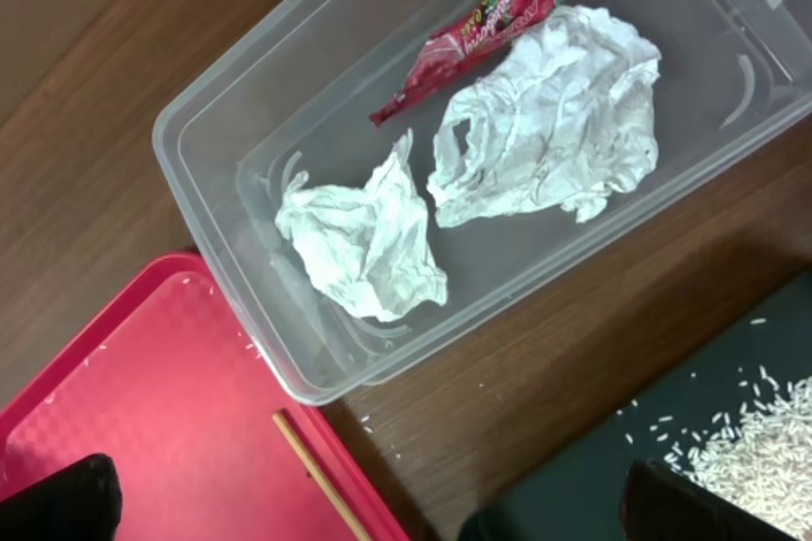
How far ahead of your fingertips is the red wrapper, counting only the way the gripper faces? Report lengths in millimetres. Return JSON. -> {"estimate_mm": 277}
Can you see if the red wrapper is left of the fingertips? Return JSON. -> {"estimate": false}
